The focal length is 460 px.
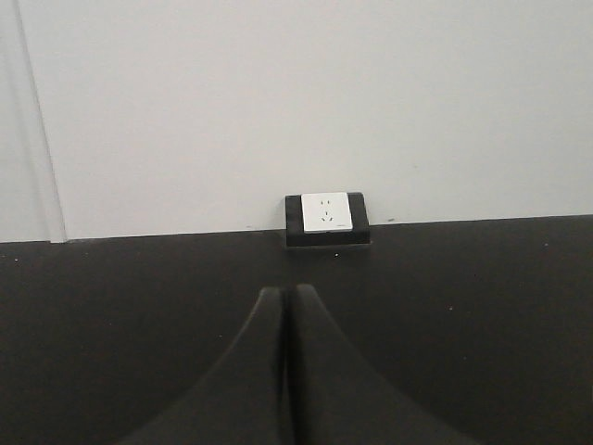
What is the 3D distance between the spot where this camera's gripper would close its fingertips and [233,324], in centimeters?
46.5

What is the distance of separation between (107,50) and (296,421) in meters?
0.77

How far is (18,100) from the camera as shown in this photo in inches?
30.11

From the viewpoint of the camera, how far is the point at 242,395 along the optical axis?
0.226 ft

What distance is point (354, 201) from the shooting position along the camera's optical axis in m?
0.82

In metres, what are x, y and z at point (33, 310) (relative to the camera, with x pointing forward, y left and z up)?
(0.612, 0.344, -0.145)

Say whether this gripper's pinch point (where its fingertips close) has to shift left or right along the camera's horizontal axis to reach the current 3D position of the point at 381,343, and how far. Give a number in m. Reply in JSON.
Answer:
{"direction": "right", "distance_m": 0.105}

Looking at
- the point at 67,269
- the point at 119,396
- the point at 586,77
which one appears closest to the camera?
the point at 119,396

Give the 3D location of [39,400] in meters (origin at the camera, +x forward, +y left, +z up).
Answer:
(0.446, 0.246, -0.195)

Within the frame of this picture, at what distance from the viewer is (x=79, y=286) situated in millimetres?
669

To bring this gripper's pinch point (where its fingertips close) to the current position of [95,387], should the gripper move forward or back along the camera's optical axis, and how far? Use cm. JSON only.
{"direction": "forward", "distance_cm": 34.4}

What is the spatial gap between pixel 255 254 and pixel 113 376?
321 mm

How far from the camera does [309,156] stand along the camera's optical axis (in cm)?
82.2

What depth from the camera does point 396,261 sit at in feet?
2.33

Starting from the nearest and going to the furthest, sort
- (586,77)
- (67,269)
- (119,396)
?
(119,396)
(67,269)
(586,77)

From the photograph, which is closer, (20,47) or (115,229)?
(20,47)

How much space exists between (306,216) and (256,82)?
247 mm

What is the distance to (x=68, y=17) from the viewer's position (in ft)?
2.39

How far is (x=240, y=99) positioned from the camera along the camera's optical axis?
2.569ft

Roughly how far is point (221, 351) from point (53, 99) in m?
0.54

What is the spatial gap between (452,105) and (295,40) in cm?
29.8

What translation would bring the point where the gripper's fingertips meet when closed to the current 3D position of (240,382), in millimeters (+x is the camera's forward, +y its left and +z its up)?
(-48, 8, 1)

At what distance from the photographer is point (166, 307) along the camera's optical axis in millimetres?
607

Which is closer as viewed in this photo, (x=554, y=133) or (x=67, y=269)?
(x=67, y=269)

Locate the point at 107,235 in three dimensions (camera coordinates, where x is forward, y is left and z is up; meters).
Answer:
(0.851, 0.340, -0.061)

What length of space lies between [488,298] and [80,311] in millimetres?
541

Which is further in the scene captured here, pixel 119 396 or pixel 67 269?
pixel 67 269
